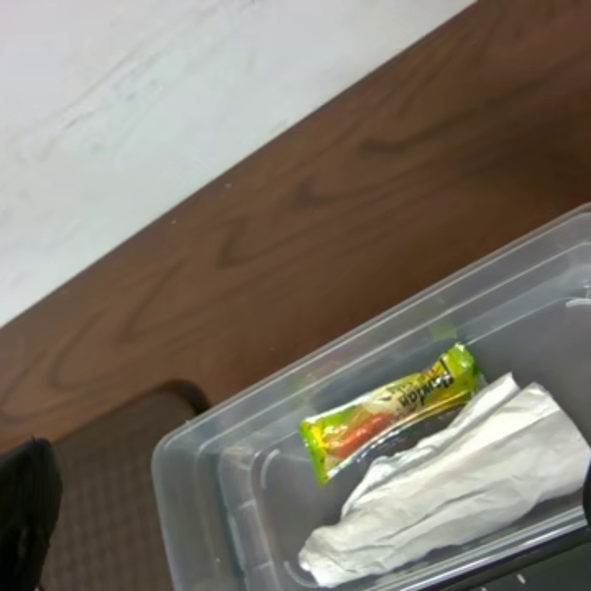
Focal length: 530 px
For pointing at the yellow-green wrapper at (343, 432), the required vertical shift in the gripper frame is down.
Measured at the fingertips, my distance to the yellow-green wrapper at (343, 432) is 28 centimeters.
